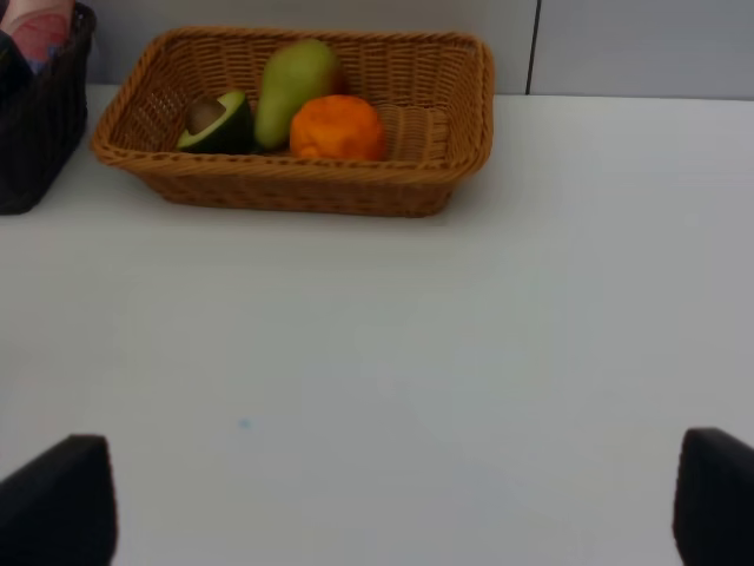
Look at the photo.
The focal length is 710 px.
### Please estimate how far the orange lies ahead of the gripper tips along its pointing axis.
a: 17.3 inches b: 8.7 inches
a

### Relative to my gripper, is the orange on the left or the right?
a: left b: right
a

